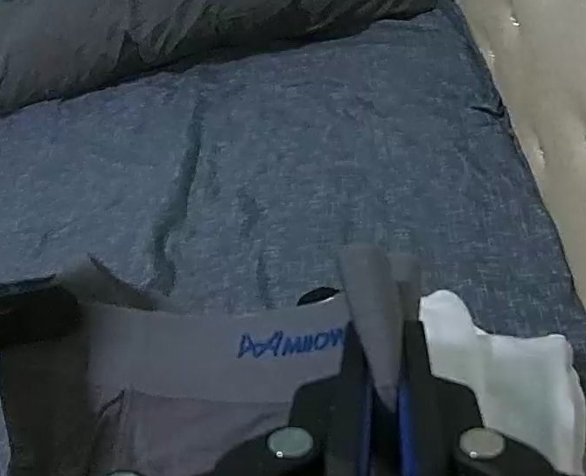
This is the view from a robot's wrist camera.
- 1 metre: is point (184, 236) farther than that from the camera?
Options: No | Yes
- No
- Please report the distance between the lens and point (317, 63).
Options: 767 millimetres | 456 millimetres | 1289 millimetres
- 767 millimetres
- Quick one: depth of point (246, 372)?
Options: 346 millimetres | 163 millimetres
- 163 millimetres
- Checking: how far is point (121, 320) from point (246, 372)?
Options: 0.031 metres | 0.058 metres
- 0.058 metres
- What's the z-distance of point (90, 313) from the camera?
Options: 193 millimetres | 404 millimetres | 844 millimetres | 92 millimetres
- 193 millimetres
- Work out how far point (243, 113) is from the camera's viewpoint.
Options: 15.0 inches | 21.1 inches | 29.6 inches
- 29.6 inches
